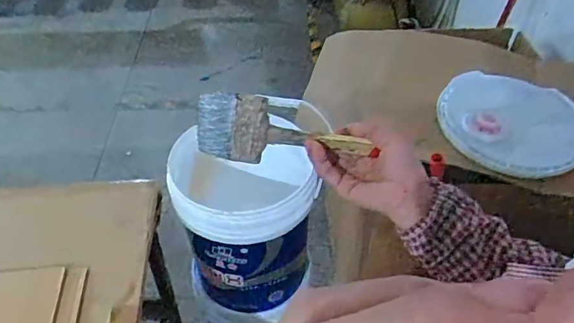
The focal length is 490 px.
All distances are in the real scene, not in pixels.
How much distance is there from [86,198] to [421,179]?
2.412ft

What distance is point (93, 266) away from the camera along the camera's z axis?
86.6cm

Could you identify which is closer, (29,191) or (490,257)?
(490,257)

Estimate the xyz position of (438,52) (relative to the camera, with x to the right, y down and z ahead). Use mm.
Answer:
(413, -299, 1372)

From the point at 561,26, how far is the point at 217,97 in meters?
1.23

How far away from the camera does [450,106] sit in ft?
3.59

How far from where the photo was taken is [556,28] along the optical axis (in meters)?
1.37

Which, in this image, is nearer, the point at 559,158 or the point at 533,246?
the point at 533,246

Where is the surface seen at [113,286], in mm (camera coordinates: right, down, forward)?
(-302, 216, 847)

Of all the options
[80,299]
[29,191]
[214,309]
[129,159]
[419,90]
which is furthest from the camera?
[129,159]

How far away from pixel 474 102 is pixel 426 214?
71.2 cm

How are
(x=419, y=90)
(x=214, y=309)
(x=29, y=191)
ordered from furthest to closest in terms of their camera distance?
(x=419, y=90) → (x=214, y=309) → (x=29, y=191)

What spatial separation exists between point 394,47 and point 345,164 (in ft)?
2.86

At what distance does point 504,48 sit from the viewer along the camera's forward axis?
1.46 metres

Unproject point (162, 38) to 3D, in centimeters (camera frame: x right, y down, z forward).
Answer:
(-71.6, -70.8, 279.0)

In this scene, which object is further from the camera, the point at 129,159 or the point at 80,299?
the point at 129,159

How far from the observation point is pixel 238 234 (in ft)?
3.12

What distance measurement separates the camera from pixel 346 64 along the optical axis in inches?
51.41

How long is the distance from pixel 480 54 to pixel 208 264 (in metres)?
0.95

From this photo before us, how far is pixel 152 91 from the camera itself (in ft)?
8.91

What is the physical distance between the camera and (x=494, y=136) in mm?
1044

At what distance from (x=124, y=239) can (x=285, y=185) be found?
0.45m

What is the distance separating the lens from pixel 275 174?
4.024 feet
